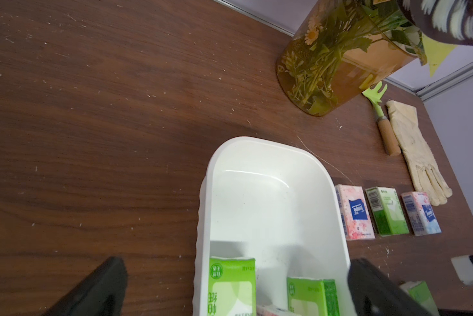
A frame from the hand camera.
remaining stroke from the jaw tips to the white storage box @ (268, 206) - 15.6 cm
the white storage box @ (268, 206) left/right of gripper - right
lateral move to align with the pink packet @ (351, 200) - right: 16.9 cm
TCP advance needed to reach the pink packet @ (351, 200) - 19.6 cm
